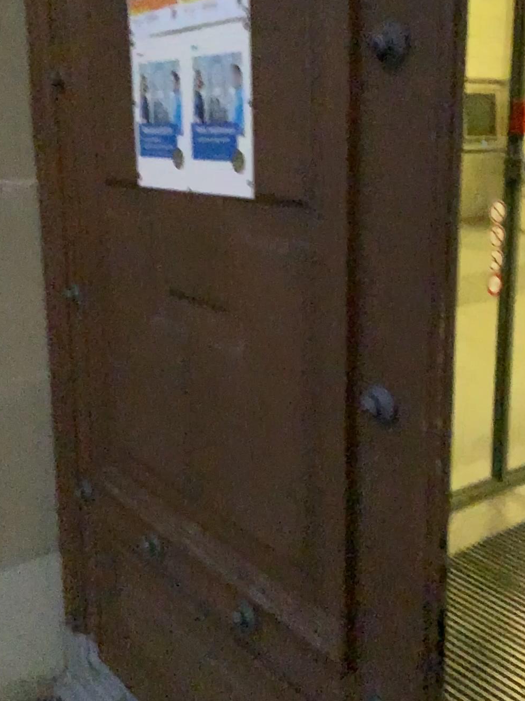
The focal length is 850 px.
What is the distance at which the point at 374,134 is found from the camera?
1.20 m

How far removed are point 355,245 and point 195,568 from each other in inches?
35.4

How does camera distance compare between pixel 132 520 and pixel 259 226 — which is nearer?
pixel 259 226

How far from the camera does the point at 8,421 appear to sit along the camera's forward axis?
2259mm

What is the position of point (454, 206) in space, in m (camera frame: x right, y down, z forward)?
(0.26, -0.19, 1.11)

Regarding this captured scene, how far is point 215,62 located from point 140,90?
11.4 inches

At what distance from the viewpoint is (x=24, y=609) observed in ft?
7.89

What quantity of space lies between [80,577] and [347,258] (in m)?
1.48

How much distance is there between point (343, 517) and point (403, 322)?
38 centimetres

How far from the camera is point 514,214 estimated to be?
3.61 m

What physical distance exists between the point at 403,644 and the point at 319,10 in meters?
0.97

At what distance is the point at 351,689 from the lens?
1.47 metres

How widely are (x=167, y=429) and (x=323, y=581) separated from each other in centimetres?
54

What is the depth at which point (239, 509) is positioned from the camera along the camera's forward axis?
5.50ft

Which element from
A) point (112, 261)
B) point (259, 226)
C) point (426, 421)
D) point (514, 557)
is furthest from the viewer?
point (514, 557)

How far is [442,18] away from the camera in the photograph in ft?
3.37

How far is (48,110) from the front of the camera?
6.85ft

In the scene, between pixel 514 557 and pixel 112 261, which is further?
pixel 514 557

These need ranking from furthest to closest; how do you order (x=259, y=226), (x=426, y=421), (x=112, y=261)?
(x=112, y=261)
(x=259, y=226)
(x=426, y=421)

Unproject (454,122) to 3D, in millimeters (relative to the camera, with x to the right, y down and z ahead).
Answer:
(244, -289, 1055)

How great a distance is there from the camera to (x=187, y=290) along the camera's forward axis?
1.71 metres

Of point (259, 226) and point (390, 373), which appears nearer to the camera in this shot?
point (390, 373)

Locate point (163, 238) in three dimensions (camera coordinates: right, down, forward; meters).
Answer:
(-0.20, -0.23, 1.75)
